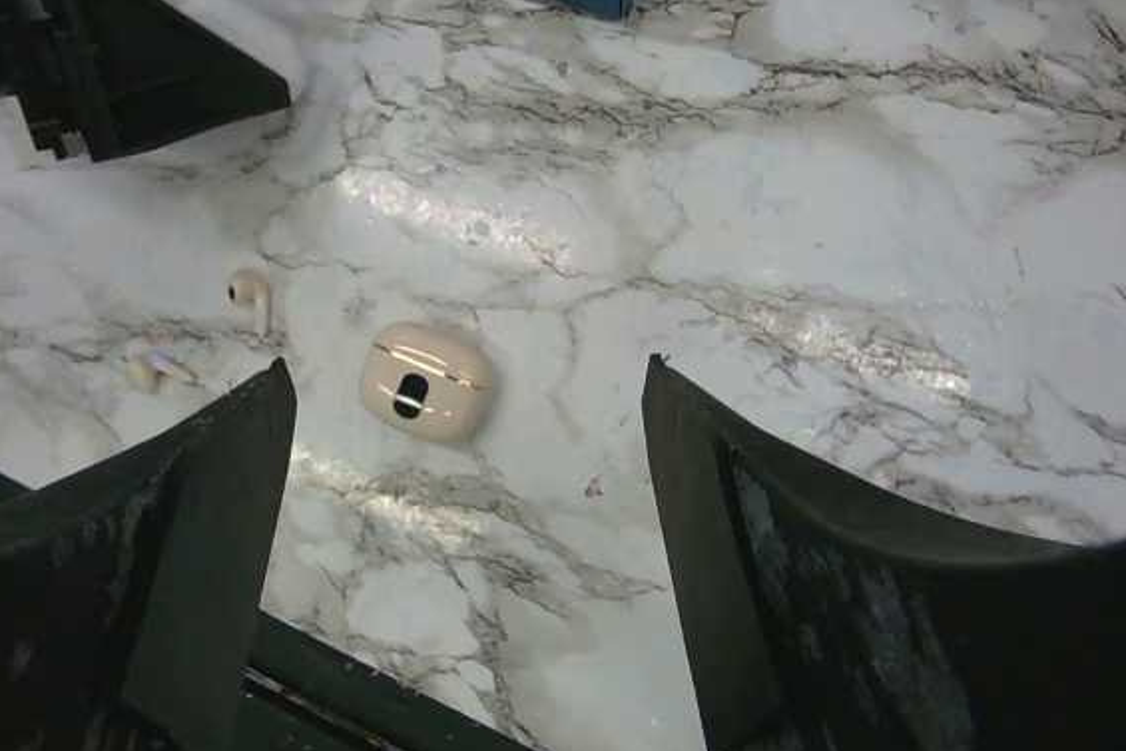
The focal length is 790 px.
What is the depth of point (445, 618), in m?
0.33
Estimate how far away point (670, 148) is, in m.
0.34
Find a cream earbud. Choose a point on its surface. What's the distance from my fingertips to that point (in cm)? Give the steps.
Where the fingertips would meet: at (465, 390), depth ~ 14.9 cm
Cream earbud: at (246, 287), depth ~ 35.3 cm
Forward = object depth - fingertip depth = 35.3 - 14.9 = 20.4 cm
Right of the fingertips ~ -10.8 cm
Down from the fingertips ~ -1.9 cm
Total distance = sqrt(forward**2 + right**2 + down**2) = sqrt(20.4**2 + (-10.8)**2 + (-1.9)**2) = 23.2 cm
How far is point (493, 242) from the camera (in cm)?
34.7
